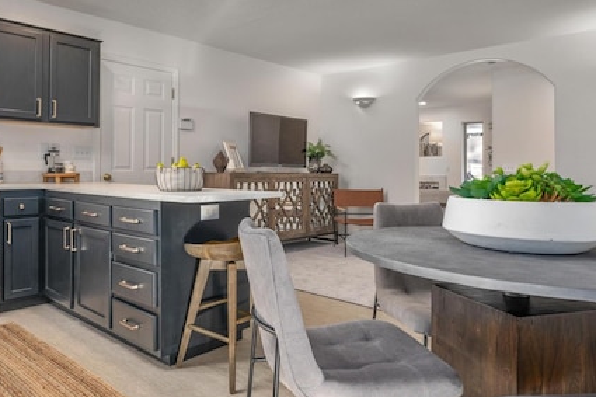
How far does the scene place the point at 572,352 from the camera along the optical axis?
56.6 inches

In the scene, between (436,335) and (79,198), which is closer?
(436,335)

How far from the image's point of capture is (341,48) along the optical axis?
251 inches

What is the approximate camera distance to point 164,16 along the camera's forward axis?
4.87 m

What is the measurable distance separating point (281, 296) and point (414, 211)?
1.53 meters

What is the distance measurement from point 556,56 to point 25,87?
5552 mm

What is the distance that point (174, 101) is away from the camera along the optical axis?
558 centimetres

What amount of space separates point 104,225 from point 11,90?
169 cm

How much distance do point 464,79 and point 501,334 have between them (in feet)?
25.4

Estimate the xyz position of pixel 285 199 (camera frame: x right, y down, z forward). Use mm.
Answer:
(-179, 27, 6506)

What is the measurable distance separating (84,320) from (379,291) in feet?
6.86

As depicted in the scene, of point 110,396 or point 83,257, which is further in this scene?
point 83,257

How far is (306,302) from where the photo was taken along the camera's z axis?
3917mm

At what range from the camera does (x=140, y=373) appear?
2430 millimetres

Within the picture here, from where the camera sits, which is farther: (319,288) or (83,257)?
(319,288)

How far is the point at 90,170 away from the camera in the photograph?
4.65 metres

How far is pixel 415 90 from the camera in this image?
23.2 ft

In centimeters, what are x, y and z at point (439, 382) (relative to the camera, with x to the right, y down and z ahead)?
(35, 46, 124)

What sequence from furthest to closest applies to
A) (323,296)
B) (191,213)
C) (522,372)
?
(323,296)
(191,213)
(522,372)

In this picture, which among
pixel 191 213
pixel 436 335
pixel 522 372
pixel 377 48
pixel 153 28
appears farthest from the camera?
pixel 377 48

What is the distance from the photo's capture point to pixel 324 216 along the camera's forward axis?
7219mm

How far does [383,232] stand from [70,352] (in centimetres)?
195

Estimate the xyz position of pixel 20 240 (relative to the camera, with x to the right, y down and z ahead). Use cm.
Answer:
(-206, 31, 345)
